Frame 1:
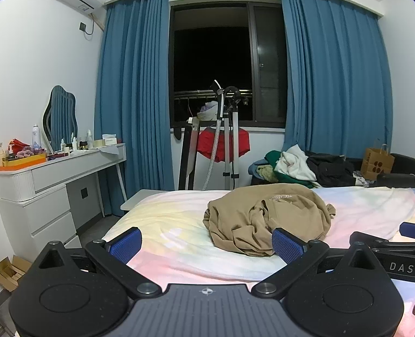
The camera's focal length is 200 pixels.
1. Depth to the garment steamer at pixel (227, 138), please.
Approx. 139 centimetres.
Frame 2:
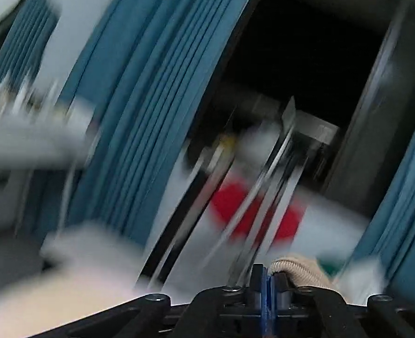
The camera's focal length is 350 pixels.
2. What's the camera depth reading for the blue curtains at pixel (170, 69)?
Approx. 180 centimetres.
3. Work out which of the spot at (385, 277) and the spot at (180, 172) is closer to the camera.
The spot at (385, 277).
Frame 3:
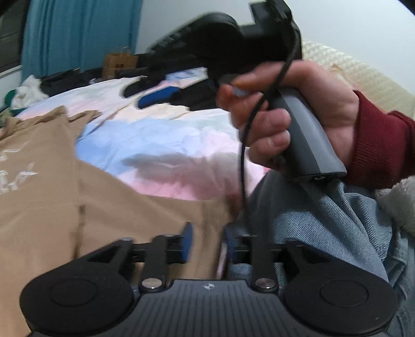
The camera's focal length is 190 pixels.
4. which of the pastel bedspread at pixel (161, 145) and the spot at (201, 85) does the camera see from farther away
The pastel bedspread at pixel (161, 145).
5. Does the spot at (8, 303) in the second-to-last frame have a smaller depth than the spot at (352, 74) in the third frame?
Yes.
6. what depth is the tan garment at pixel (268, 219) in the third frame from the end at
Approx. 47 centimetres.
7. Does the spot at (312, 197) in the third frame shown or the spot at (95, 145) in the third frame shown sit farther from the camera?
The spot at (95, 145) in the third frame shown.
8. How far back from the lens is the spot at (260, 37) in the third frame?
Approx. 11 centimetres.
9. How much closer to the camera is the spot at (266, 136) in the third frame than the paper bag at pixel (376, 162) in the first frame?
126 centimetres.
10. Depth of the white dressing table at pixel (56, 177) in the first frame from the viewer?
Approx. 95 centimetres.
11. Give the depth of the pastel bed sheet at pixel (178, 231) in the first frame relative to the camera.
Approx. 52 centimetres.
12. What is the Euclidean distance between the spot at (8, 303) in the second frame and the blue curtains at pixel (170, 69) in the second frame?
Approx. 152 centimetres.
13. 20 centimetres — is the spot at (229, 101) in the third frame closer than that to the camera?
Yes.
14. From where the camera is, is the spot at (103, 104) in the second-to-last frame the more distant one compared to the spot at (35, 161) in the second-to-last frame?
Yes.
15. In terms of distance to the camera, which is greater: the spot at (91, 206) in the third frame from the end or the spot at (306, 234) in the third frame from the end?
The spot at (91, 206) in the third frame from the end.
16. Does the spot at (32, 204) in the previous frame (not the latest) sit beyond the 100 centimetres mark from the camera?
Yes.
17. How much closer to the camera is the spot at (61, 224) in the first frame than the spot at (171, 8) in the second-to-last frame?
87 centimetres.
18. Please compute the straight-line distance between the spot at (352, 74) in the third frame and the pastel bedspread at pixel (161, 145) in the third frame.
Approx. 149 centimetres.
